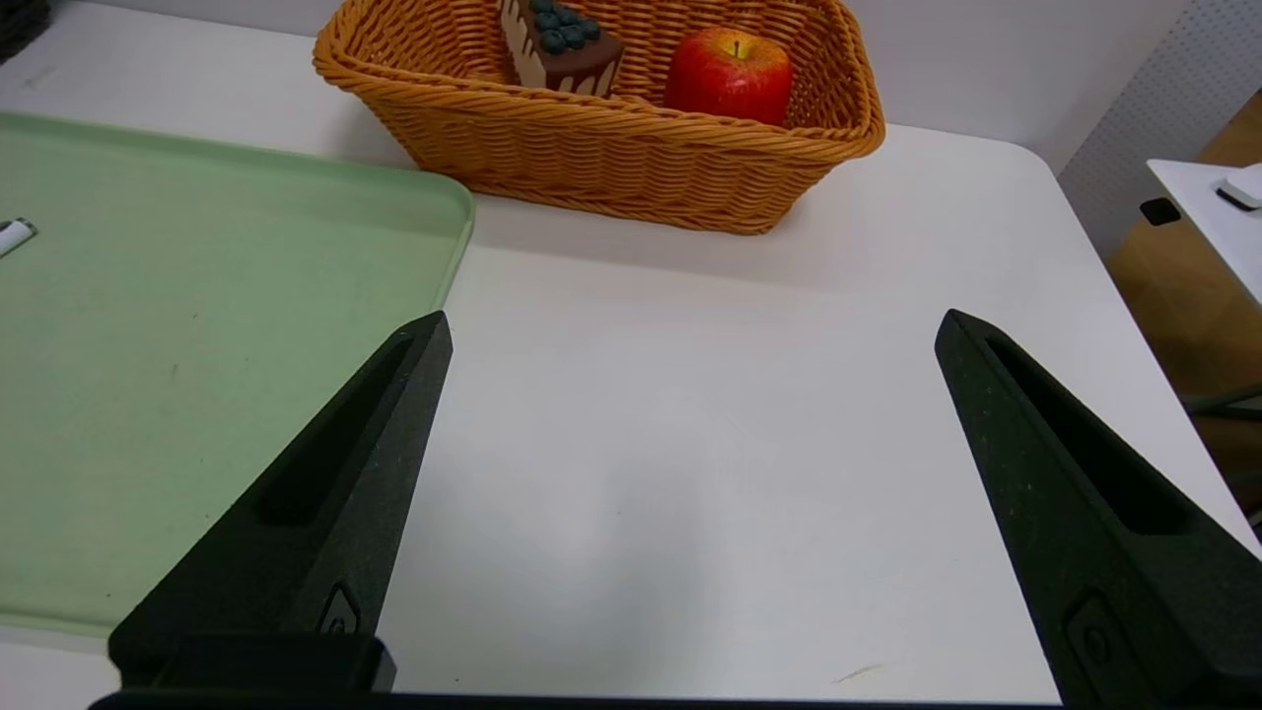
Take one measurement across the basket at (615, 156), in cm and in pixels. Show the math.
Real size ≈ 26.7 cm
Edge pixels: (377, 116), (881, 116)
Apparent size = 881 - 377 = 504 px
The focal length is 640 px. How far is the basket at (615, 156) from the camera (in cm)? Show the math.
Depth = focal length · real size / apparent size = 640 · 26.7 / 504 = 33.9 cm
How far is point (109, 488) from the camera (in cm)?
24.8
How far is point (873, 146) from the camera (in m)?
0.319
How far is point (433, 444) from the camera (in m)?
0.280
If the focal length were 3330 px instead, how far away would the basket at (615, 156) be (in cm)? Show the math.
Depth = focal length · real size / apparent size = 3330 · 26.7 / 504 = 176.4 cm
